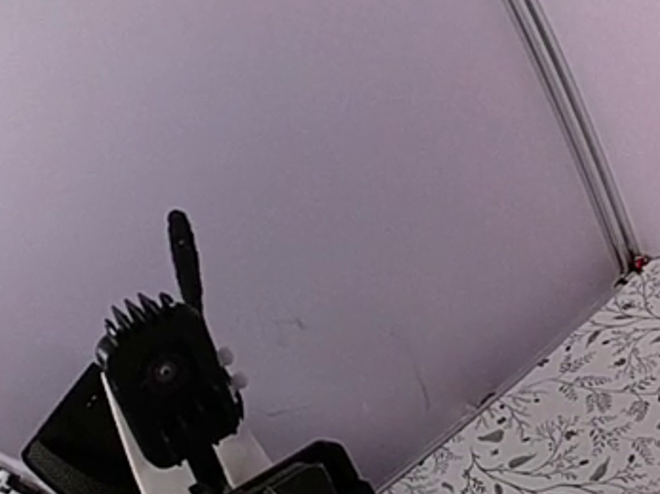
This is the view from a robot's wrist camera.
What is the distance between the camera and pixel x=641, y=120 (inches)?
28.0

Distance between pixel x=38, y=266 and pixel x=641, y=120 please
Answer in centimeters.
70.2

